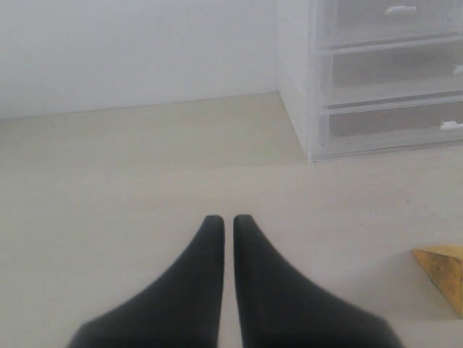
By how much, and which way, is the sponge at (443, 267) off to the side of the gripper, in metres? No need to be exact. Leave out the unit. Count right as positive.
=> 0.17
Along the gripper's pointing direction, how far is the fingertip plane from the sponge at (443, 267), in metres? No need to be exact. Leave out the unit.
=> 0.14
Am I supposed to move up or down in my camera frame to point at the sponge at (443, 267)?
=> down
